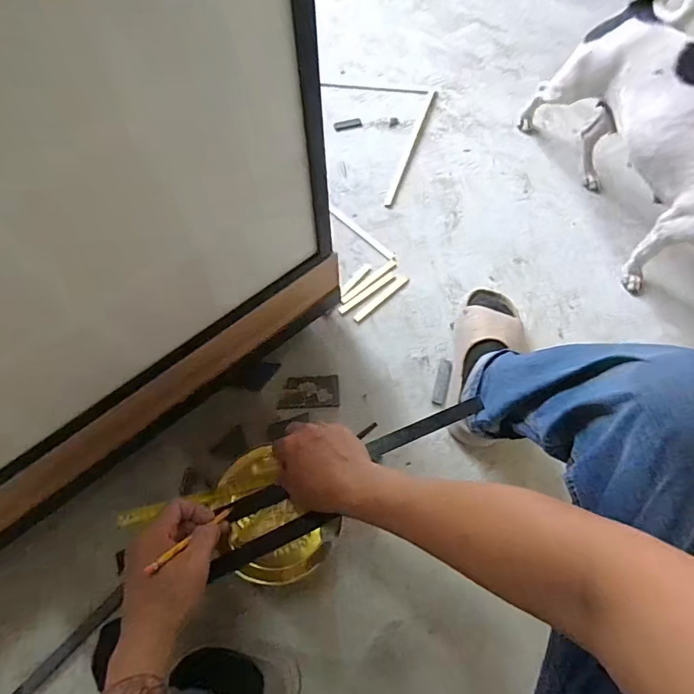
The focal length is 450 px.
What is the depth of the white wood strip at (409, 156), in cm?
107.0
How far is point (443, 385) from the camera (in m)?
0.823
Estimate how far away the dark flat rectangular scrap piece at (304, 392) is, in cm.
82.9
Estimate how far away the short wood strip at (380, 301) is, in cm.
91.2
